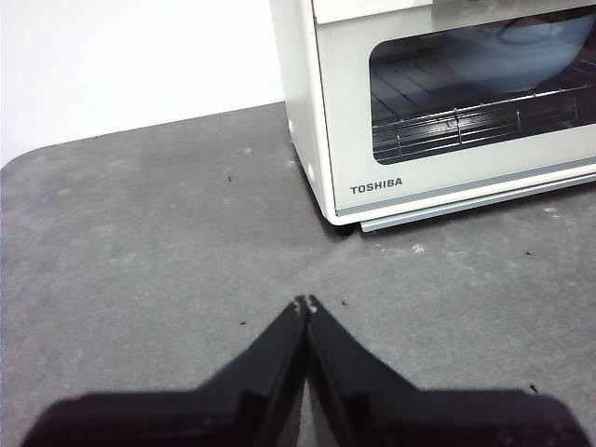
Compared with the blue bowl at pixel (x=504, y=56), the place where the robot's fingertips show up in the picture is lower.
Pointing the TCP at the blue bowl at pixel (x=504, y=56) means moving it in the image up.
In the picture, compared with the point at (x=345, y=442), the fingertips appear higher.
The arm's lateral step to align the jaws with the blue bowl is 138 millimetres to the right.
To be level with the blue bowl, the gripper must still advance 214 millimetres.
